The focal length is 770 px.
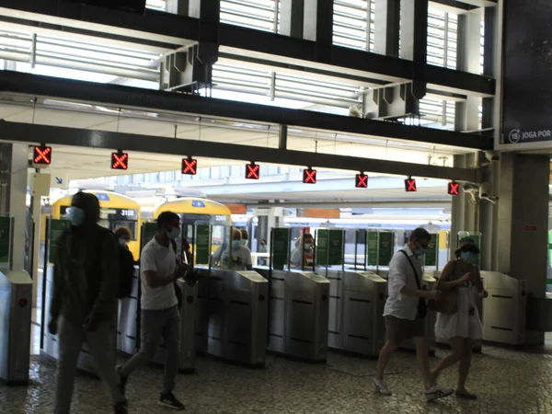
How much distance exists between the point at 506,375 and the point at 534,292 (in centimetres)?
330

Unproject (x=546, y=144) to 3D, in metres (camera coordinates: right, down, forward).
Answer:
(3.75, -0.86, 10.66)

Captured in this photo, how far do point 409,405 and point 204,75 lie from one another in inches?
168

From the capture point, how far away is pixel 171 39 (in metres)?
8.60

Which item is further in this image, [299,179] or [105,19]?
[299,179]

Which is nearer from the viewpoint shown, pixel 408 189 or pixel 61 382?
pixel 61 382

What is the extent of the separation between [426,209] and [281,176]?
6.63m

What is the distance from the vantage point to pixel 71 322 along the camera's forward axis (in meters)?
4.98

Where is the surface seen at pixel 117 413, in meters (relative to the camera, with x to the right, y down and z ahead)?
(-1.09, 1.42, 5.30)

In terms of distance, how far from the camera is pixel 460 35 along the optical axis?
39.2 feet

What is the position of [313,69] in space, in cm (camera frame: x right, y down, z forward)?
(49, -180, 1005)

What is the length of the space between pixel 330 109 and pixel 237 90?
101 inches

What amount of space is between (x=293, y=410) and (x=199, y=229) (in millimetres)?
2846

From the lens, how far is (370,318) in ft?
32.1

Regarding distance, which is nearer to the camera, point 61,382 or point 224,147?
point 61,382

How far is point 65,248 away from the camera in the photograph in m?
5.03

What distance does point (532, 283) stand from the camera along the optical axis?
1171 centimetres

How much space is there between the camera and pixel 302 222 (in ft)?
94.3

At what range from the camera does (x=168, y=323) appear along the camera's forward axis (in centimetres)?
654

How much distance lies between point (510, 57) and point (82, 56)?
6.13 m

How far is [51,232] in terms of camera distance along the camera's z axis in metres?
8.41

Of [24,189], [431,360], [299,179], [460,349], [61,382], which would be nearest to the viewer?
[61,382]

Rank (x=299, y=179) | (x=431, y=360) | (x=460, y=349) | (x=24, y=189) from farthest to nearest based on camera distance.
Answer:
(x=299, y=179)
(x=24, y=189)
(x=431, y=360)
(x=460, y=349)
